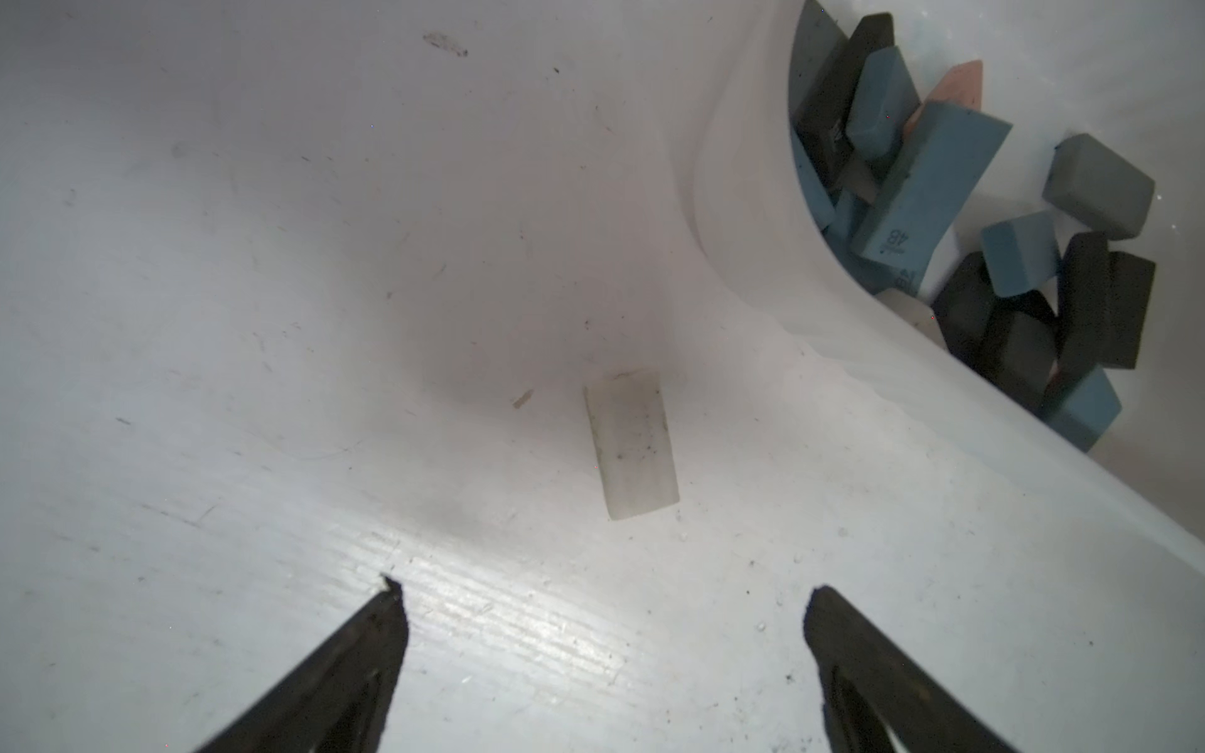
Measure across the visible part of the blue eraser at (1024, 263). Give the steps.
Real span ≈ 2.5 cm
Opposite edges: (1013, 219), (1031, 290)
Span in pixels = √((1031 − 1013)² + (290 − 219)²) = 73 px
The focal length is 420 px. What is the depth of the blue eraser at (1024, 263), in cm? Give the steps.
Distance from the camera = focal length × real span / span in pixels = 420 × 2.5 / 73 = 14.4 cm
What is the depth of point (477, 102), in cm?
13.3
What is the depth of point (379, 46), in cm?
12.7
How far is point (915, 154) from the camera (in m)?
0.127
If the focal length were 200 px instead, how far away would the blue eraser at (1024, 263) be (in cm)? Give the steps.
Distance from the camera = focal length × real span / span in pixels = 200 × 2.5 / 73 = 6.8 cm
